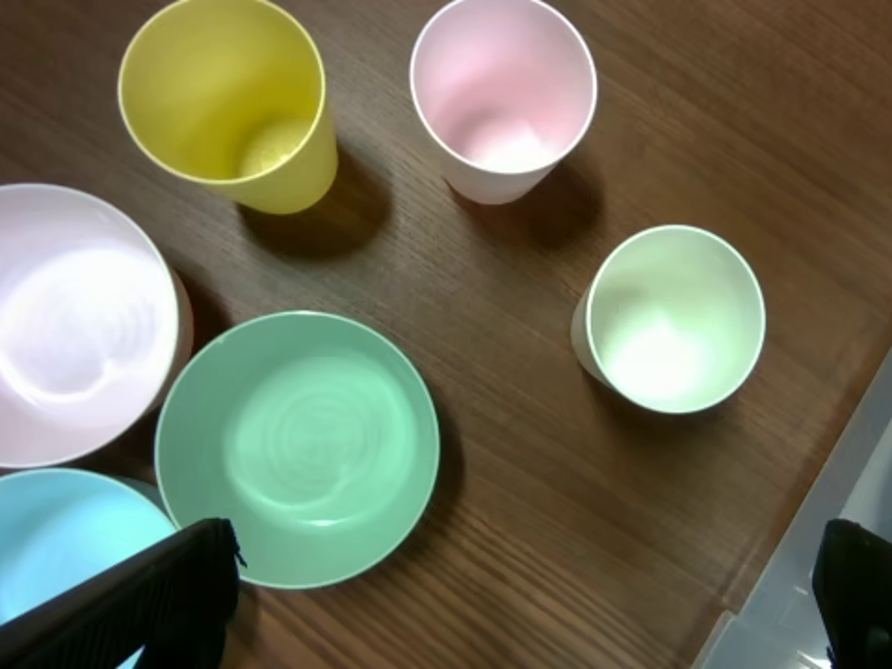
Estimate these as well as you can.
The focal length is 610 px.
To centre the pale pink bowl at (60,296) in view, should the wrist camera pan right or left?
Left

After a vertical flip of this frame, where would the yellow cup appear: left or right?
Left

